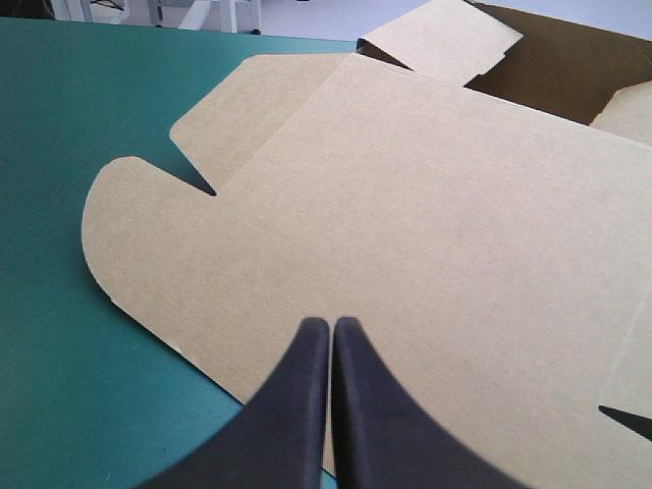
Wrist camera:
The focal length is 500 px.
- camera to the spot at pixel (506, 116) distance pls
Tell me briefly.
- Roughly 37.3 cm from the viewpoint.
- The spot at pixel (530, 456) is how far from the spot at pixel (598, 375)? Tell me briefly.
- Just about 5.8 cm.
- In this picture, how far from the camera is the spot at pixel (297, 251)? Tell me briefly.
- It's about 34.0 cm away.
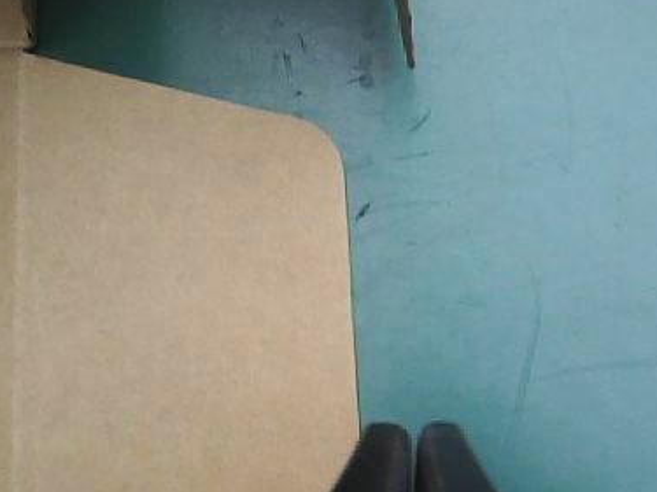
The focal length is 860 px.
- camera to the spot at pixel (303, 445) distance pls
Tell me briefly.
- Roughly 24.6 cm from the viewpoint.
- The spot at pixel (160, 133) is how far from the spot at pixel (39, 132)? Tell me briefly.
- Just about 3.7 cm.
- In this picture, how far from the camera is the spot at pixel (368, 58)? Tell me briefly.
- It's about 26.9 cm away.
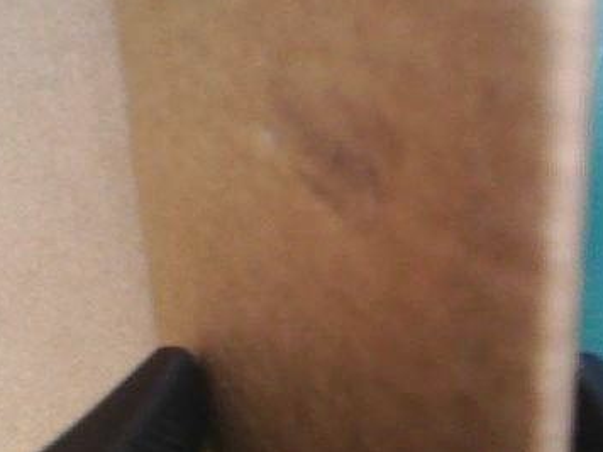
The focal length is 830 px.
- camera to the spot at pixel (16, 303) distance pls
Tell me briefly.
- Roughly 18.9 cm from the viewpoint.
- The spot at pixel (56, 275) is how far from the spot at pixel (585, 317)? Tell me briefly.
- Just about 11.0 cm.
- In this picture, how far from the camera is the spot at pixel (110, 148)? Tell me briefly.
- It's about 17.2 cm away.
